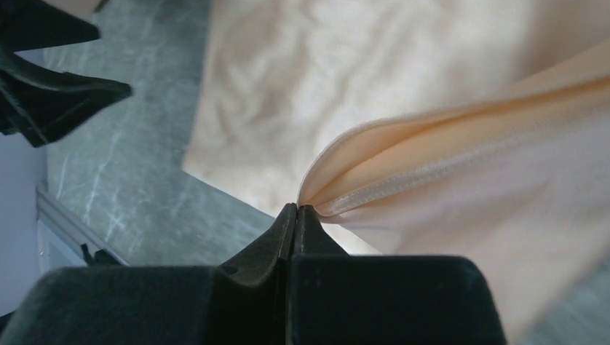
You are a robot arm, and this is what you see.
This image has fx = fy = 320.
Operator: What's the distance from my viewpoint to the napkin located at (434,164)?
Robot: 18.9 centimetres.
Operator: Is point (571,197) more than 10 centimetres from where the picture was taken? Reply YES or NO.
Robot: YES.
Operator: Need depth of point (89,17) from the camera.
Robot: 38.9 centimetres.
